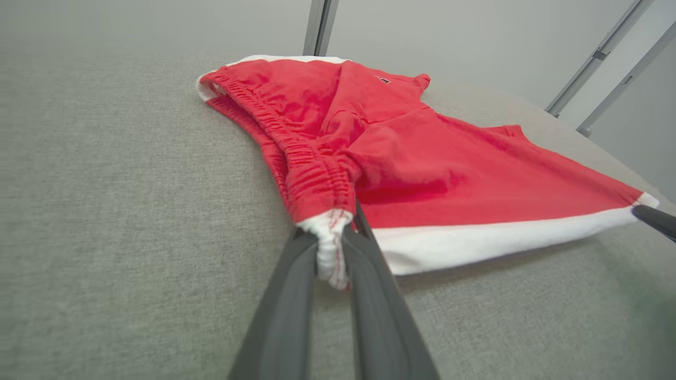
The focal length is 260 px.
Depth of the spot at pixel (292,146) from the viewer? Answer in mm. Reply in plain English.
Seen from the camera, the spot at pixel (292,146) lies at a depth of 158 mm.
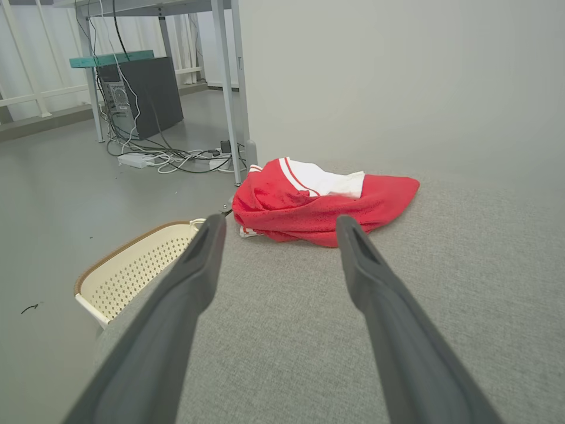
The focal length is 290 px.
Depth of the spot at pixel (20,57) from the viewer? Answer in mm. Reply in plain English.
Seen from the camera, the spot at pixel (20,57) lies at a depth of 2013 mm.
